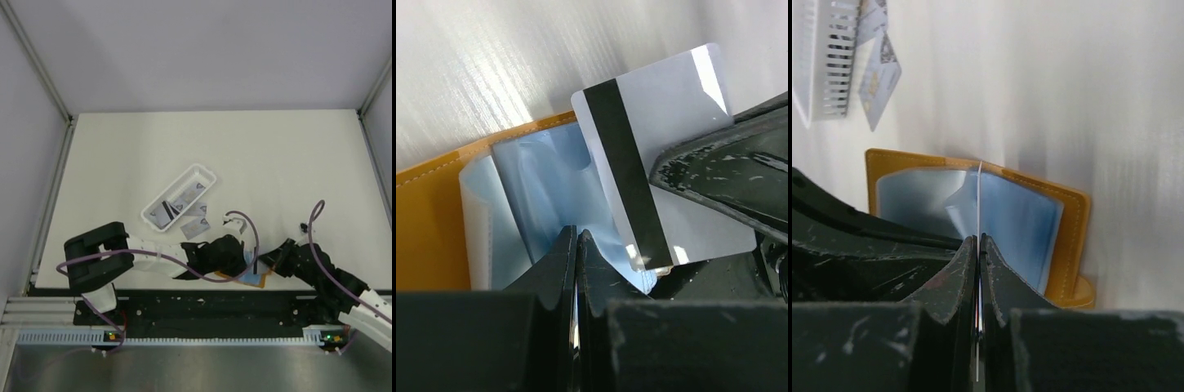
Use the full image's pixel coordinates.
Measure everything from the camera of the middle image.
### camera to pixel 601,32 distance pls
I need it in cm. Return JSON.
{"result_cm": 15.0}

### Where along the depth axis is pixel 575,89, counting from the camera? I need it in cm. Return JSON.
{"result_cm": 14.8}

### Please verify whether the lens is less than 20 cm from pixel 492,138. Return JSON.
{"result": true}

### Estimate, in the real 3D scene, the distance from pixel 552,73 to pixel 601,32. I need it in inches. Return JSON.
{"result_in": 1.3}

